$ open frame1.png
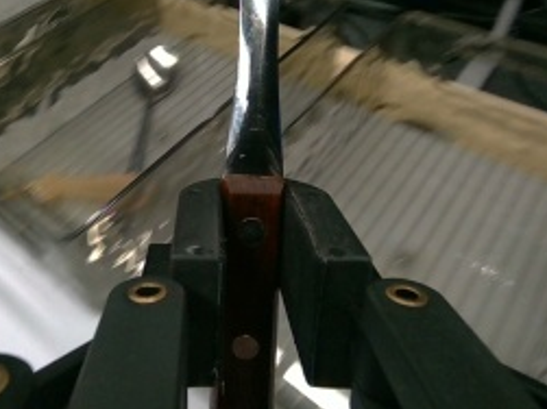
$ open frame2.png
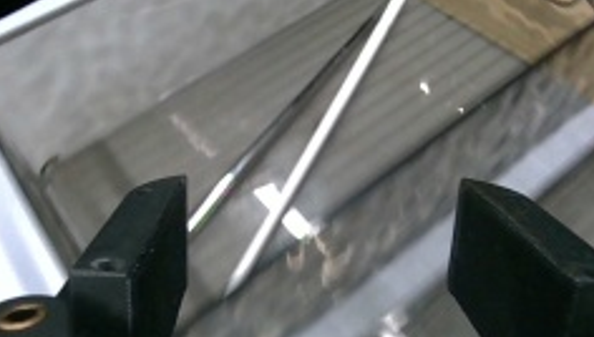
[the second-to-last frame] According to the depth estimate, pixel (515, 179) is 13.2 in from the camera.
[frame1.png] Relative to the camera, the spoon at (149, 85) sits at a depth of 14.3 in.
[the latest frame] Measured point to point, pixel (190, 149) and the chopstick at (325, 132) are 2.7 in apart.
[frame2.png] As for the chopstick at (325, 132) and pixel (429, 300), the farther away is the chopstick at (325, 132).
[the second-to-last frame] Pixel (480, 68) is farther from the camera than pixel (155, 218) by 3.0 in.
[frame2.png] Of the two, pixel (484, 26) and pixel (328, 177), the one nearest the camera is pixel (328, 177).
